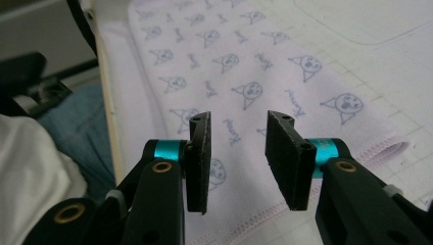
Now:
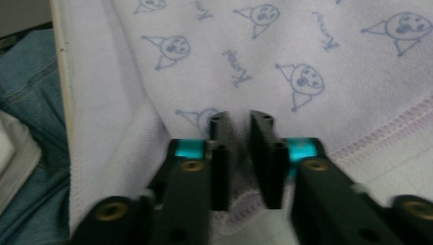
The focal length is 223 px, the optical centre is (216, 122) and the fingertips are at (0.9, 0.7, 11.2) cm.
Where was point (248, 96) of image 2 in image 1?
[239, 152]
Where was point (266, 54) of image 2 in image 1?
[251, 122]
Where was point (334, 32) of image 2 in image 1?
[301, 103]
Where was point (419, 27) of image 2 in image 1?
[355, 105]
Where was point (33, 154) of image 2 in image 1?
[81, 186]
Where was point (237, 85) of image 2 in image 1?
[232, 144]
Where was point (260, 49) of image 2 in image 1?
[248, 118]
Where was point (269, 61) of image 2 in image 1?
[253, 127]
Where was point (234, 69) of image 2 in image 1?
[230, 134]
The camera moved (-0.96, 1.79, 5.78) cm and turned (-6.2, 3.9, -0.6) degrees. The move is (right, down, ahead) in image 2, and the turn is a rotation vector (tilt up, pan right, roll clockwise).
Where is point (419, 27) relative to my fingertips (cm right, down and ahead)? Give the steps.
In image 1: (355, 105)
Lens distortion: small
Without the rotation = (355, 105) rotated by (6.2, -3.9, 0.6) degrees = (337, 83)
Disparity in x = 337 − 419 = -82 px
Pixels from centre = 337 − 216 = 121 px
Depth = (focal length × move right − pixels from centre × move ahead) / disparity = (223 × (-0.96) − 121 × 5.78) / (-82) = (-214.08 − 699.38) / (-82) = -913.46 / (-82) = 11.1 cm
Right of the camera = (x − centre x) × depth / focal length = (419 − 216) × 11.1 / 223 = 10.1 cm
Down from the camera = (y − centre y) × depth / focal length = (27 − 122) × 11.1 / 223 = -4.7 cm
Offset = (right, down, depth) − fingertips = (10.1, -4.7, 11.1) − (0.9, 0.7, 11.2) = (9.2, -5.4, -0.1) cm
Is that point where the fingertips would close? no
